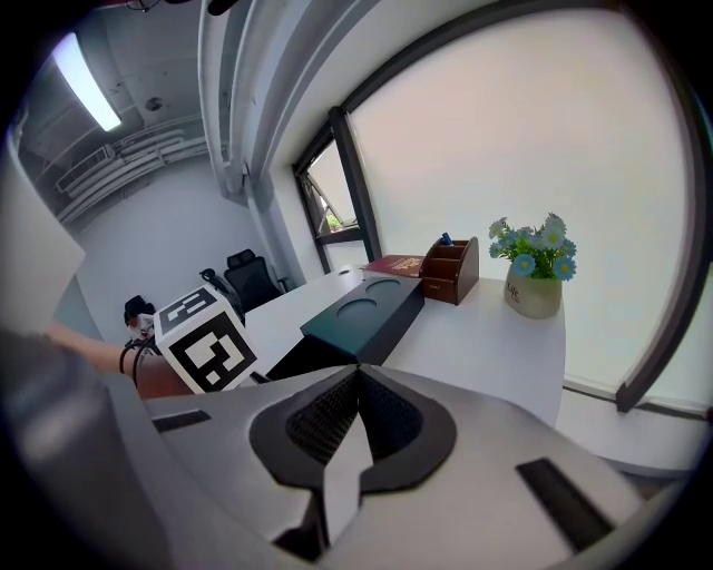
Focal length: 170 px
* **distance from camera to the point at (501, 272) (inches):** 25.0
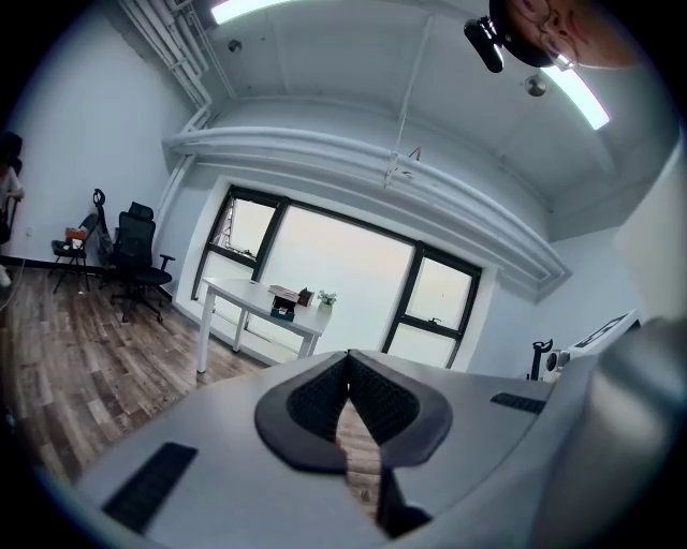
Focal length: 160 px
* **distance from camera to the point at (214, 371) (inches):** 39.8
